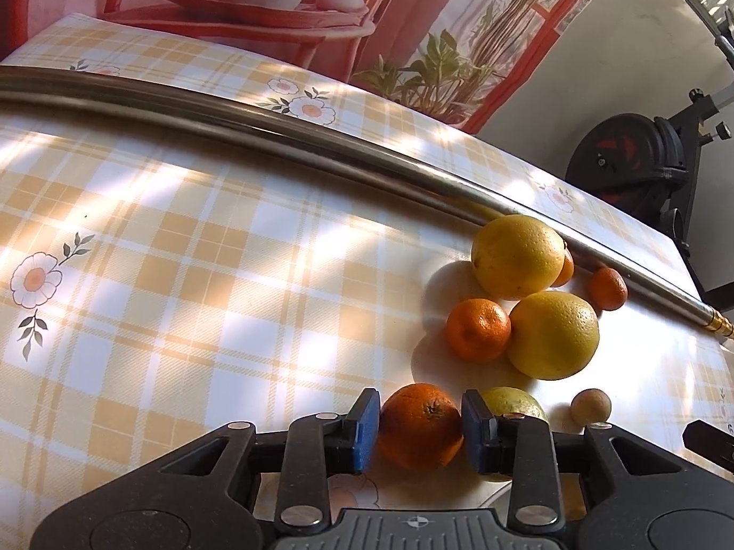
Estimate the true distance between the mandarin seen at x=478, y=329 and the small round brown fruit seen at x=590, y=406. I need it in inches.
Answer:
approx. 3.8 inches
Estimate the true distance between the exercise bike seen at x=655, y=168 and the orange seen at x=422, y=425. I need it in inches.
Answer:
approx. 46.4 inches
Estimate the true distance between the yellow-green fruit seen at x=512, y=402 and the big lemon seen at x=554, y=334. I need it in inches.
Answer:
approx. 2.1 inches
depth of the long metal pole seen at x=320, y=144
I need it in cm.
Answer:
approx. 22.5 centimetres
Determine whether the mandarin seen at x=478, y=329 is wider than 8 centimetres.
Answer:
no
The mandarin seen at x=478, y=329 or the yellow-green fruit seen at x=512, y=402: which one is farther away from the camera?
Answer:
the mandarin
